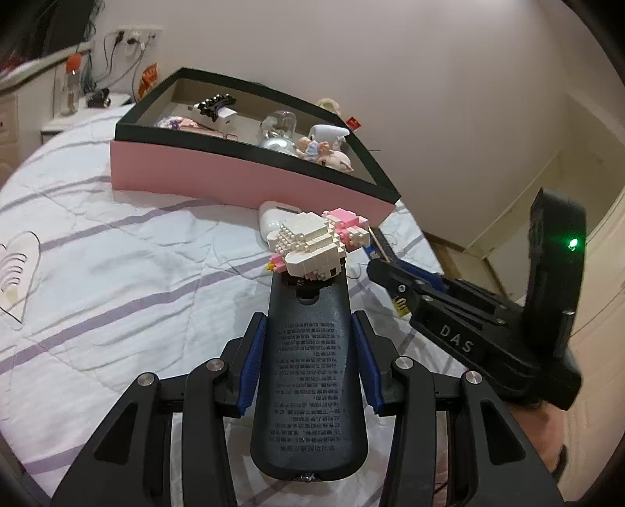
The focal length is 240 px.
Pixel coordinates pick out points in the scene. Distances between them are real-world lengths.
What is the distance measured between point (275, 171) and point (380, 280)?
120mm

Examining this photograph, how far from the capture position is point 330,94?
101.6 centimetres

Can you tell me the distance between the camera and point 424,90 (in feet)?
3.36

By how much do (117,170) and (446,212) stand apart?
2414 millimetres

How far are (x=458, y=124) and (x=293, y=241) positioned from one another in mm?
1768

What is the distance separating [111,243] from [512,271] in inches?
160.49

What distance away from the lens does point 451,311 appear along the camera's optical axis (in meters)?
0.11

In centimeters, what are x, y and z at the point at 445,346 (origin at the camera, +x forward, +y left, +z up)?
(10.2, -7.1, -4.6)

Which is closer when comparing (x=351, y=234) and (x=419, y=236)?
(x=351, y=234)

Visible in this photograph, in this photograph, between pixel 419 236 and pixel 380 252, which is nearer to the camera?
pixel 380 252

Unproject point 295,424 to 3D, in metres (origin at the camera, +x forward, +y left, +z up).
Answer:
(0.070, 0.004, -0.060)

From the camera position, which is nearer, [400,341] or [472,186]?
[400,341]

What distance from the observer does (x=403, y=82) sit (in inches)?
38.73

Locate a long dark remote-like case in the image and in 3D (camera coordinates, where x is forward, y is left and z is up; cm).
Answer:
(309, 374), at (8.7, -0.1, -4.7)

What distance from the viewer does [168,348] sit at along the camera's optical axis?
11.0 cm

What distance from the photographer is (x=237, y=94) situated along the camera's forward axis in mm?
305

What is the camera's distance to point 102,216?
129 mm

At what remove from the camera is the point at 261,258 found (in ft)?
0.60
